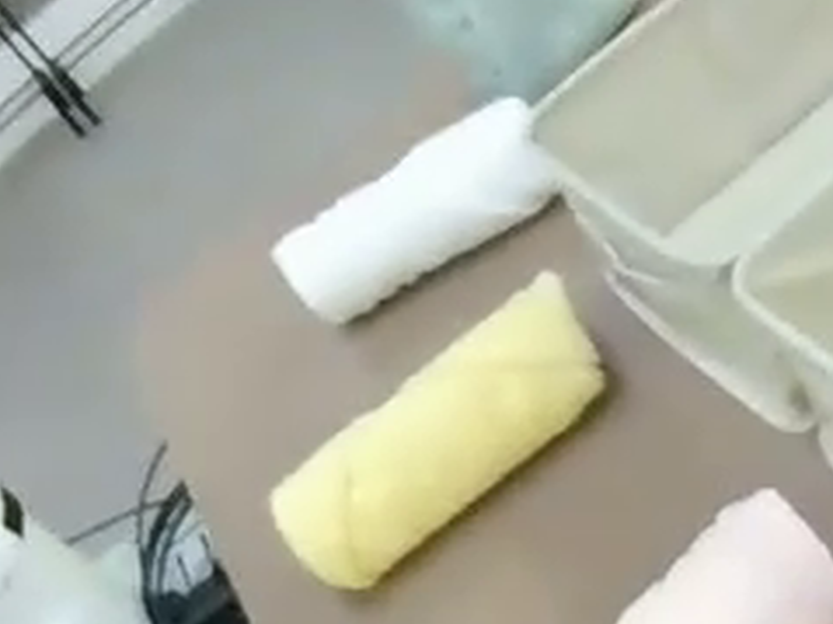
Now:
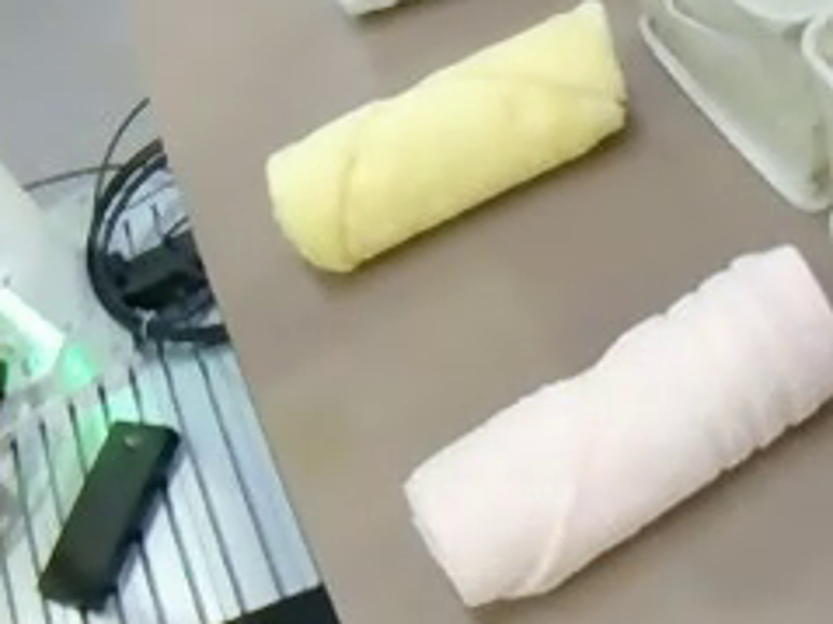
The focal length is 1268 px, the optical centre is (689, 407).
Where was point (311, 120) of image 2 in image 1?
[305, 448]
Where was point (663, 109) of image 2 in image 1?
[643, 358]
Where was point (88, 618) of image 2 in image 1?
out of view
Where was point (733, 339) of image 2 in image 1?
[730, 598]
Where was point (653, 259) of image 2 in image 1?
[656, 518]
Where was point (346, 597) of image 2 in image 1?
out of view
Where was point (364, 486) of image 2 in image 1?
out of view
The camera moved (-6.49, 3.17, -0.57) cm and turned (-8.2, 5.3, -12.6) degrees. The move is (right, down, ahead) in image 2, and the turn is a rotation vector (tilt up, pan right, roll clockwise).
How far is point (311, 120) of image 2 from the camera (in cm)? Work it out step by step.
In image 1: (305, 448)
Lens distortion: too large to triangulate
Depth: about 84.2 cm
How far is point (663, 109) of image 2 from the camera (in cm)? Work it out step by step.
In image 1: (643, 358)
Lens distortion: small
Without the rotation = (643, 358) rotated by (8.2, -5.3, 12.6) degrees = (556, 152)
Shift in x = 556 - 663 = -107 px
Pixels from centre = 556 - 689 = -133 px
Depth = (focal length * move right - pixels from centre * move ahead) / shift = (1268 * (-6.49) - (-133) * (-0.57)) / (-107) = (-8229.32 - 75.81) / (-107) = -8305.13 / (-107) = 77.6 cm
